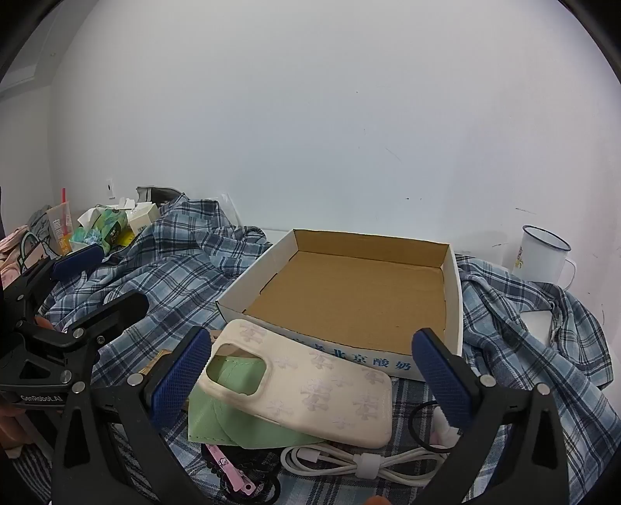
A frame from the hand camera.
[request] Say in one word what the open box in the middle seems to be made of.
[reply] Cardboard
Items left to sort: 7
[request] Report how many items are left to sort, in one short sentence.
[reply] There are 7 items left to sort.
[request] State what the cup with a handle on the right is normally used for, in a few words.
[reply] Holding drinks
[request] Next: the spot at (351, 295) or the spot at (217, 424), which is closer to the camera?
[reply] The spot at (217, 424)
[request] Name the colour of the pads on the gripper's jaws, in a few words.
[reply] Dark blue
